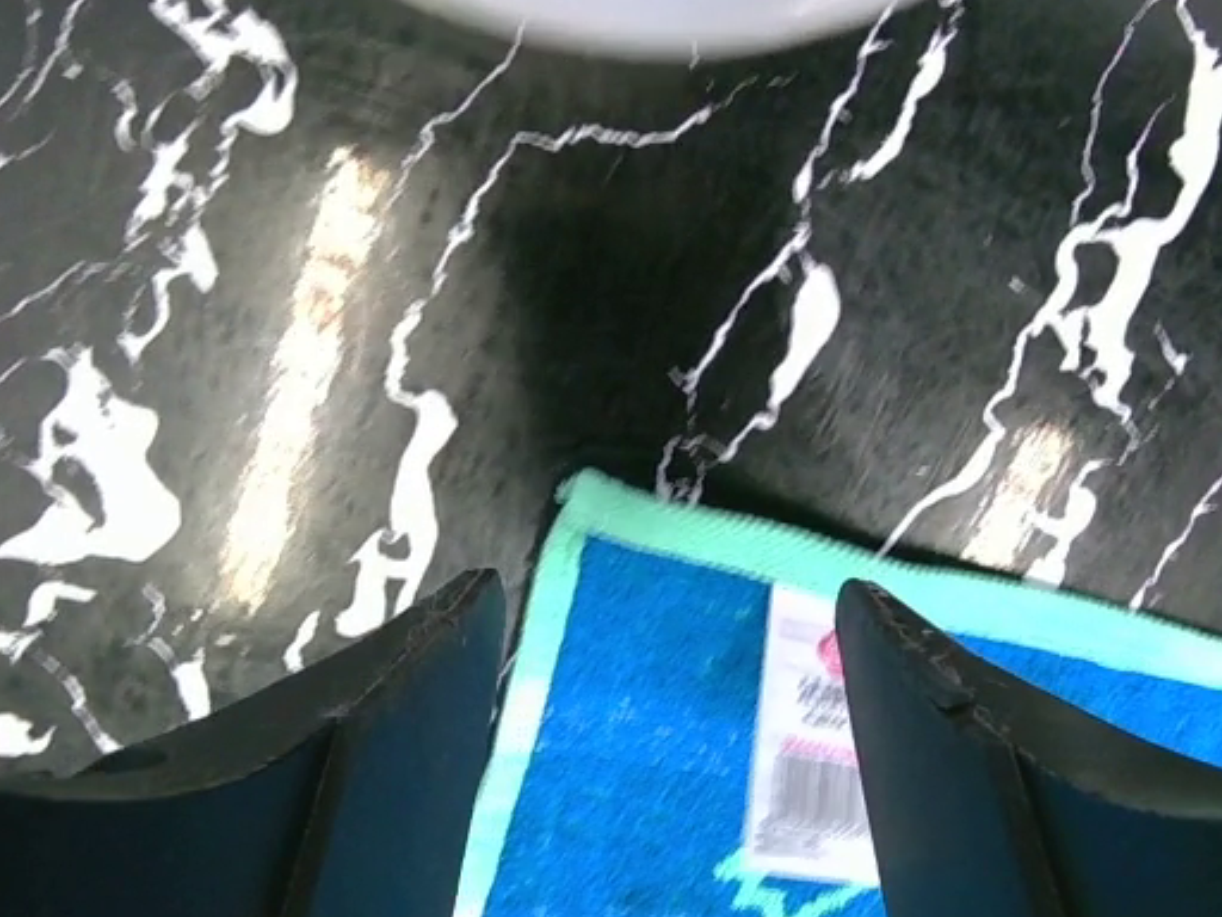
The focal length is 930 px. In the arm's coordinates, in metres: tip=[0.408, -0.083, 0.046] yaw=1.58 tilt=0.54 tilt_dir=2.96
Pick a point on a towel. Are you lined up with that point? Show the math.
Towel: at (616, 911)
Going straight down, the gripper lands at: (651, 527)
Error right in the picture ≈ -0.008 m
Error up in the picture ≈ -0.091 m
Picture right, in the arm's axes = (cos(yaw), sin(yaw)) = (cos(1.58), sin(1.58)) = (-0.009, 1.000)
Picture up, in the arm's axes = (-sin(yaw), cos(yaw)) = (-1.000, -0.009)
Move = error right × picture right + error up × picture up = -0.008 × (-0.009, 1.000) + (-0.091) × (-1.000, -0.009) = (0.091, -0.007) m
Goal = tip + move = (0.408, -0.083) + (0.091, -0.007) = (0.499, -0.090) m
Length of the move = √(0.091² + (-0.007)²) = 0.091 m
Lined up (within 0.02 m)? 0.091 ≥ 0.02, so no
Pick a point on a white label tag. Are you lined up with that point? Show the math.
White label tag: at (807, 822)
Going straight down, the gripper lands at: (651, 527)
Error right in the picture ≈ 0.034 m
Error up in the picture ≈ -0.071 m
Picture right, in the arm's axes = (cos(yaw), sin(yaw)) = (cos(1.58), sin(1.58)) = (-0.009, 1.000)
Picture up, in the arm's axes = (-sin(yaw), cos(yaw)) = (-1.000, -0.009)
Move = error right × picture right + error up × picture up = 0.034 × (-0.009, 1.000) + (-0.071) × (-1.000, -0.009) = (0.071, 0.035) m
Goal = tip + move = (0.408, -0.083) + (0.071, 0.035) = (0.479, -0.048) m
Length of the move = √(0.071² + 0.035²) = 0.079 m
Lined up (within 0.02 m)? 0.079 ≥ 0.02, so no
